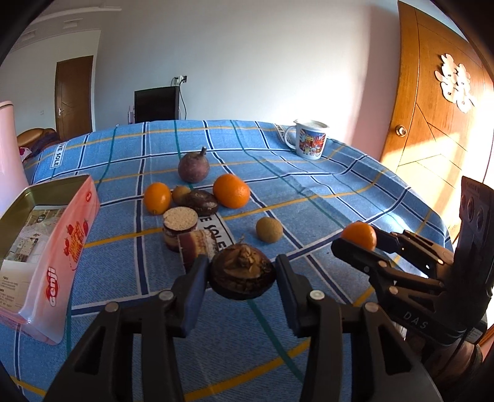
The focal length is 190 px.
Which side of the mug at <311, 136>, right or left in the camera view, faces away from the orange at <230, 190>?
Right.
If I want to set a napkin beside the mug on the side facing the orange at <230, 190>, which side of the mug is that in the image, right or left?
Left.
If the orange at <230, 190> and the mug were lined up directly in front of the lens without changing how far each is from it, which would stay fully visible, the mug or the orange at <230, 190>?
The orange.
